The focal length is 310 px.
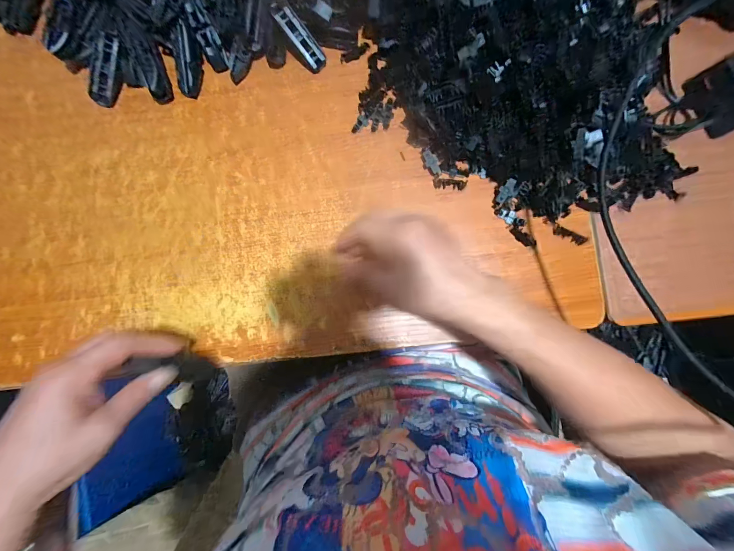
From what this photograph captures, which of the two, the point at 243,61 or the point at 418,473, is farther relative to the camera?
the point at 243,61

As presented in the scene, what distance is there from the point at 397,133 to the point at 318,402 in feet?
1.074

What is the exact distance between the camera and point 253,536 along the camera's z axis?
0.210 metres

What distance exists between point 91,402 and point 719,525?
398 mm

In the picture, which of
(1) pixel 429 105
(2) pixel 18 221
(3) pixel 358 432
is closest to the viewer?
(3) pixel 358 432

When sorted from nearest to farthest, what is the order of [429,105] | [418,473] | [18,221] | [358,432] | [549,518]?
[549,518] → [418,473] → [358,432] → [429,105] → [18,221]

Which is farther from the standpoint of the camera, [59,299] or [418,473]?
[59,299]

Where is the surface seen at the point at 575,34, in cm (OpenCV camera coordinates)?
(17.8, -20.6, 26.9)

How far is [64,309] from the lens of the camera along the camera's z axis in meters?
0.349

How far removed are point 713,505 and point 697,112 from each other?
0.388 m

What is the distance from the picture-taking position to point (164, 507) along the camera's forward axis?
684 millimetres

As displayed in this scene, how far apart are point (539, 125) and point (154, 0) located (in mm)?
414

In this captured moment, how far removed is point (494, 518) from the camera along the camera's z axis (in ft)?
0.608

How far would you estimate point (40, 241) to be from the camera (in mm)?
360

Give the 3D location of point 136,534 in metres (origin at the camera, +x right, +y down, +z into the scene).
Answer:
(-0.456, 0.513, 0.622)

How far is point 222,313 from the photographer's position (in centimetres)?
34.5

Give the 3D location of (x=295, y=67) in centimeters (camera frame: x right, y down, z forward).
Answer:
(-8.3, -24.0, 36.4)

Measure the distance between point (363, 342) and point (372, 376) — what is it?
6.8 cm

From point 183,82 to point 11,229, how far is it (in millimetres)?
261

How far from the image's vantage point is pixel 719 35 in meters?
0.355

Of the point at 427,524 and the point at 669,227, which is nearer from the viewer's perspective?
the point at 427,524

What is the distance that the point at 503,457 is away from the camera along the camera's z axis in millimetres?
213

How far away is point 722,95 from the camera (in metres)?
0.327
